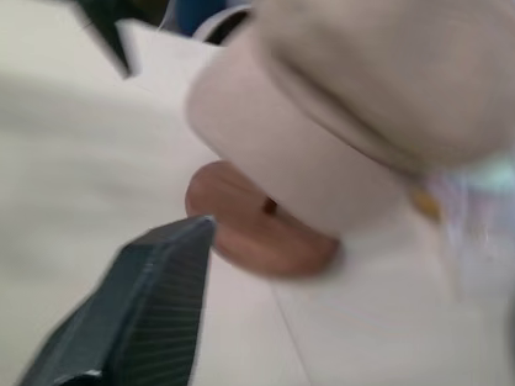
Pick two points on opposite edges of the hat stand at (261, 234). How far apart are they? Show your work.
True size ~ 13.2 cm
Endpoints: (190, 184), (317, 274)
Apparent size = sqrt((317 - 190)**2 + (274 - 184)**2) = 156 px
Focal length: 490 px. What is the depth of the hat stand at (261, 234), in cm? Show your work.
Depth = focal length * true size / apparent size = 490 * 13.2 / 156 = 41.5 cm
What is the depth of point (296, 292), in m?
0.389
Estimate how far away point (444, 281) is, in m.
0.493
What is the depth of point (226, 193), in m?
0.427
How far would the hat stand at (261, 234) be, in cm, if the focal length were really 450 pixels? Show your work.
Depth = focal length * true size / apparent size = 450 * 13.2 / 156 = 38.1 cm
